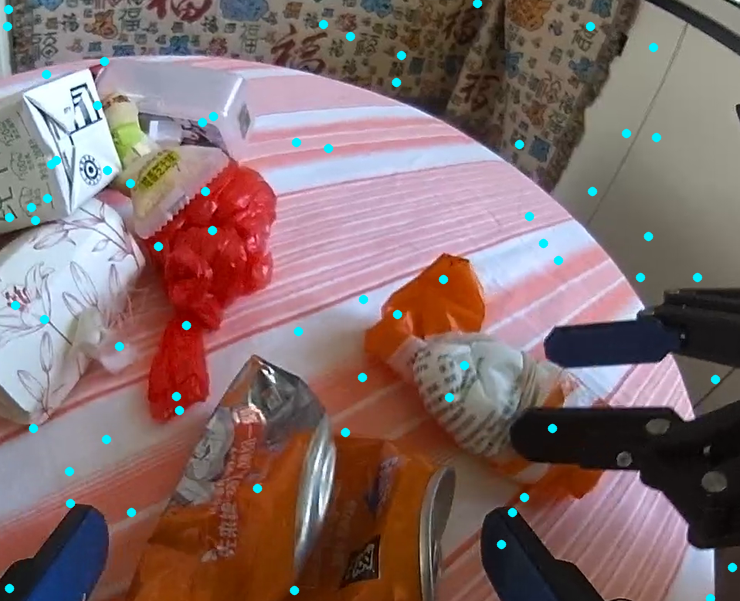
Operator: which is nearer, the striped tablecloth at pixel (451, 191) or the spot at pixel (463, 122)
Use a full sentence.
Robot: Comparing the striped tablecloth at pixel (451, 191) and the spot at pixel (463, 122), the smaller distance from the camera belongs to the striped tablecloth at pixel (451, 191).
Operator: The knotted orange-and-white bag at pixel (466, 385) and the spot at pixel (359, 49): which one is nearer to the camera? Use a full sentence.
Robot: Looking at the knotted orange-and-white bag at pixel (466, 385) and the spot at pixel (359, 49), the camera sits closer to the knotted orange-and-white bag at pixel (466, 385).
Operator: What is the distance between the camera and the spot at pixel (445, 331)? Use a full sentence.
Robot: The depth at the spot at pixel (445, 331) is 17.4 centimeters.
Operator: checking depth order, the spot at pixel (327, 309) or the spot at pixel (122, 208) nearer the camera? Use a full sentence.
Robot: Between the spot at pixel (327, 309) and the spot at pixel (122, 208), the one closer to the camera is the spot at pixel (122, 208).
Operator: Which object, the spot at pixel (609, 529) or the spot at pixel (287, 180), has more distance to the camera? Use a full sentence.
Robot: Of the spot at pixel (609, 529) and the spot at pixel (287, 180), the one sitting further away is the spot at pixel (287, 180).
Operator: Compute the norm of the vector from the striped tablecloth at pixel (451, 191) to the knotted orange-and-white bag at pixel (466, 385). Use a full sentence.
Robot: Going straight from the striped tablecloth at pixel (451, 191) to the knotted orange-and-white bag at pixel (466, 385) covers 20.9 centimeters.
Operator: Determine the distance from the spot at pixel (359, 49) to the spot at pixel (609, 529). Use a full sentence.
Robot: Measured in 3D, the distance from the spot at pixel (359, 49) to the spot at pixel (609, 529) is 98.8 centimeters.
